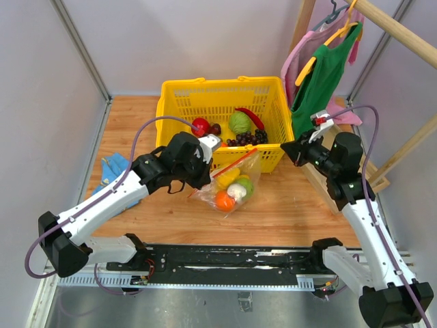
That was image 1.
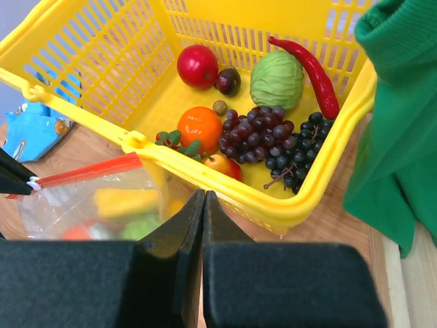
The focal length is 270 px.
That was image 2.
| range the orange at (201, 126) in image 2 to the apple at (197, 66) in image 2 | 0.133 m. |
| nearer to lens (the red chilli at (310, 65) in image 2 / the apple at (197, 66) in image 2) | The red chilli. |
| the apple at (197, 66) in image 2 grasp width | 0.079 m. |
